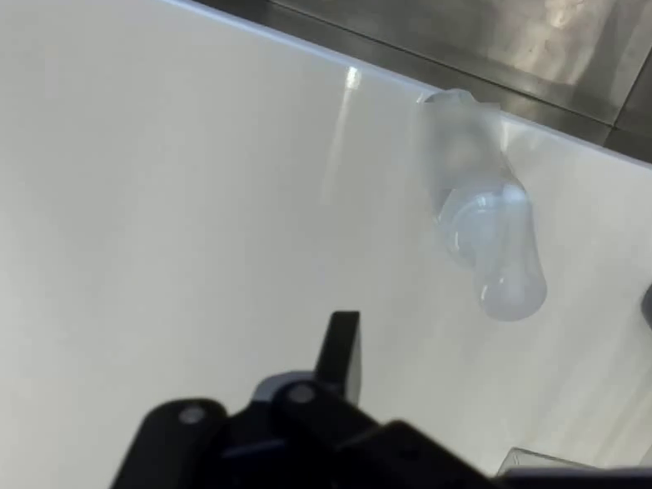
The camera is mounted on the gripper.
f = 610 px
Let me know whether point column 431, row 286 is farther from the camera than 300 millimeters.
1: Yes 2: No

1

Give me the depth of point column 621, row 344.
1: 439 millimeters 2: 272 millimeters

1

What's the range from the camera to point column 423, row 209?
1: 205 millimeters 2: 407 millimeters

2

distance camera point column 407, row 42
1: 523 millimeters 2: 258 millimeters

1

Report the depth value at point column 484, row 110.
1: 676 millimeters 2: 374 millimeters

2

How far away from the viewer does point column 112, row 396 sit?
1: 2270 millimeters 2: 500 millimeters 3: 1371 millimeters 4: 828 millimeters

2

Report the depth value at point column 560, row 70.
1: 520 millimeters 2: 1129 millimeters

1

